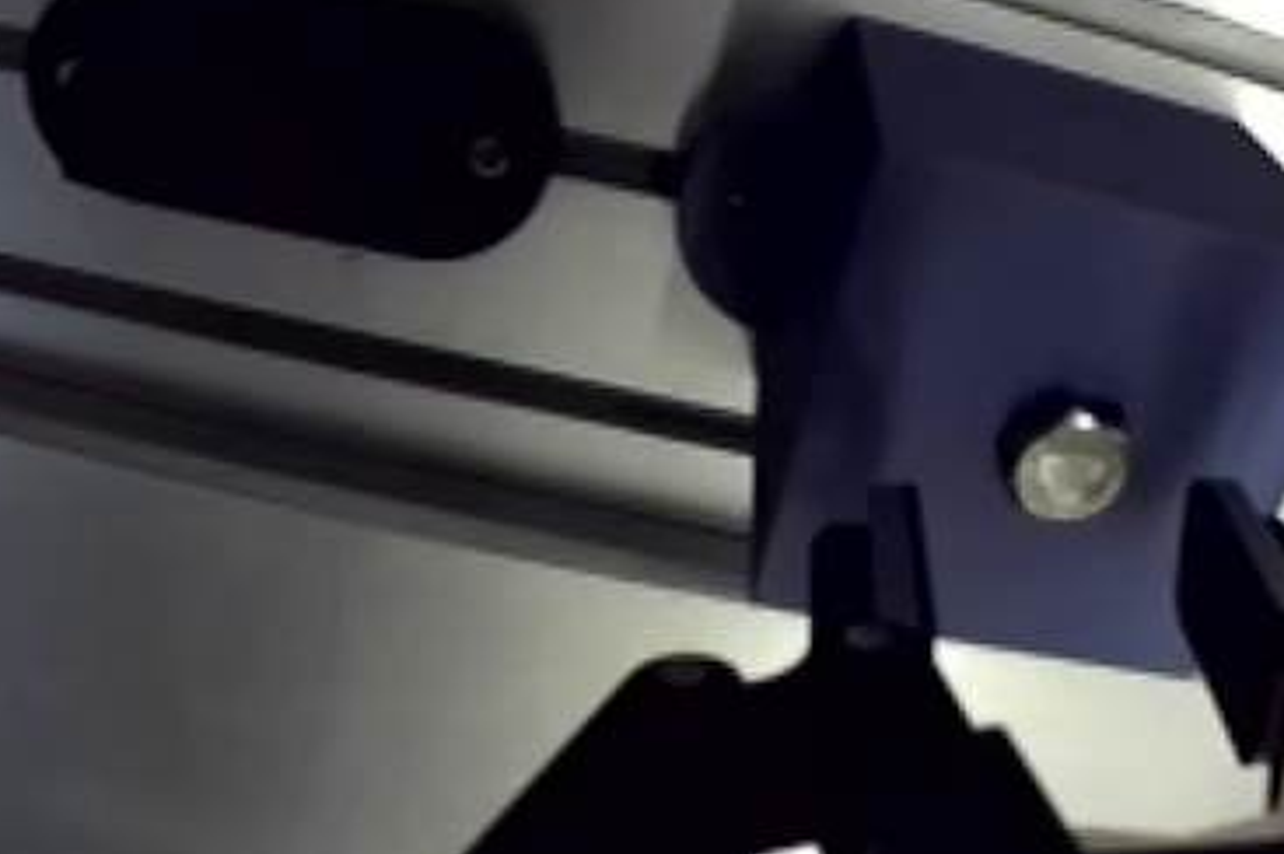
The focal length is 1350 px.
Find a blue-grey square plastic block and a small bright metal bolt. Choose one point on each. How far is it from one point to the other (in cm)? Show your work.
Blue-grey square plastic block: at (1033, 239), depth ≈ 17.6 cm
Small bright metal bolt: at (1068, 474), depth ≈ 18.6 cm
Offset across the image ≈ 3.2 cm
Depth offset = 18.6 − 17.6 = 1.0 cm
Straight-line distance = √(offset across the image² + depth offset²) = √(3.2² + 1.0²) = 3.4 cm
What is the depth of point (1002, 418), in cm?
18.7
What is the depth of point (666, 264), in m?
0.25
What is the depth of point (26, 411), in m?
0.26
